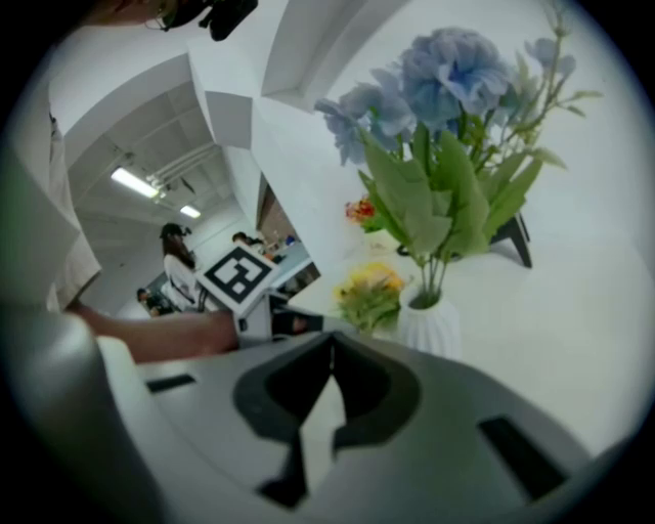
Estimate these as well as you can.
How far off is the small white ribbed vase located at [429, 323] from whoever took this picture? 10.1 centimetres.
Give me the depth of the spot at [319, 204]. 52.7 centimetres.
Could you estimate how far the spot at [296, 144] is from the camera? 46.6 centimetres.
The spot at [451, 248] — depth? 8.2 centimetres.
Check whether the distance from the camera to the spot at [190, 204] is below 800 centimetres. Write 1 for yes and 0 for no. 1
